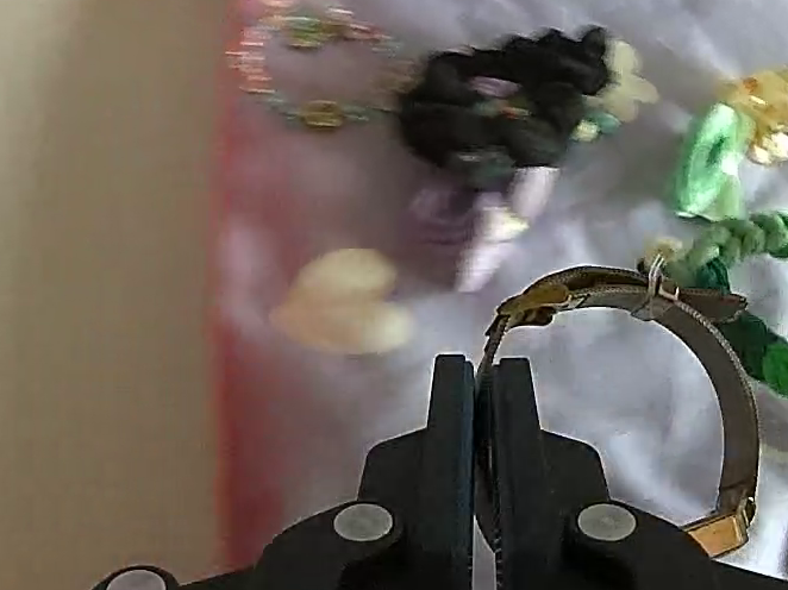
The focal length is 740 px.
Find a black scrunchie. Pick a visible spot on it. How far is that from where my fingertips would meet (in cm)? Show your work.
Where the fingertips would meet: pixel (476, 384), depth ~ 13.1 cm
Black scrunchie: pixel (481, 117), depth ~ 22.7 cm
Ahead = object depth - fingertip depth = 22.7 - 13.1 = 9.6 cm
Right of the fingertips ~ 0.1 cm
Down from the fingertips ~ -5.8 cm
Total distance = sqrt(ahead**2 + right**2 + down**2) = sqrt(9.6**2 + 0.1**2 + (-5.8)**2) = 11.2 cm
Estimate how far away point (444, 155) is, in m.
0.23
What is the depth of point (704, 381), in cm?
21.3
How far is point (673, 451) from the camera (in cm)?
19.5
